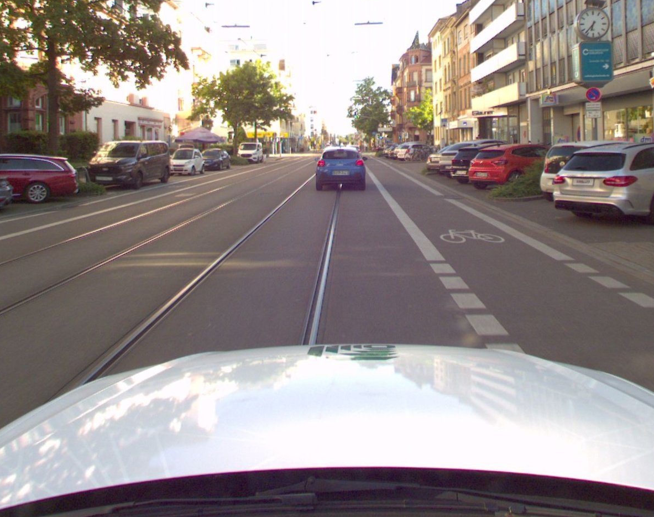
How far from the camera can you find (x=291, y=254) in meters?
7.69

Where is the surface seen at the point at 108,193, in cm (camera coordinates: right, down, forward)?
(-822, -248, 2037)

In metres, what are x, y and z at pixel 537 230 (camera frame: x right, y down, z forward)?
(3.71, -0.51, 9.47)

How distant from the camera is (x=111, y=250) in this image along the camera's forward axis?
8402 mm

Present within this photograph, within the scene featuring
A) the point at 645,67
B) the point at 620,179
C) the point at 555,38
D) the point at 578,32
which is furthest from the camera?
the point at 555,38

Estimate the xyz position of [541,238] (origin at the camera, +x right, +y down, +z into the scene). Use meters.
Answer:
(3.45, -0.34, 8.64)

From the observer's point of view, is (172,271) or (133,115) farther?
(133,115)

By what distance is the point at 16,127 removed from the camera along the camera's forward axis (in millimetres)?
26548

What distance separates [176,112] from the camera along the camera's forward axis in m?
52.9

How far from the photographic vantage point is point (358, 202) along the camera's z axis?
14.1 m

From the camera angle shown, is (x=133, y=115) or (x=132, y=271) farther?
(x=133, y=115)

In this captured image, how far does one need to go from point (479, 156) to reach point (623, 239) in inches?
352

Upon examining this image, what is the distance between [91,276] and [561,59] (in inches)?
1163

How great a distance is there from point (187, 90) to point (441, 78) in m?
33.0

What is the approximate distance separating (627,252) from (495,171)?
9212 millimetres

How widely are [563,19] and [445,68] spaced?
3690 centimetres

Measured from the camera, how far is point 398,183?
69.1ft

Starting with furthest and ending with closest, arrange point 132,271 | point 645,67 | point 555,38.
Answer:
point 555,38 > point 645,67 > point 132,271

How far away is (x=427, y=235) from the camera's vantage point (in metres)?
9.06

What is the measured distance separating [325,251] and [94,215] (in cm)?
763

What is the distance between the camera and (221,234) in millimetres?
9481

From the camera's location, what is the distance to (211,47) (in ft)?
183

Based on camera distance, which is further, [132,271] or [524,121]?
[524,121]
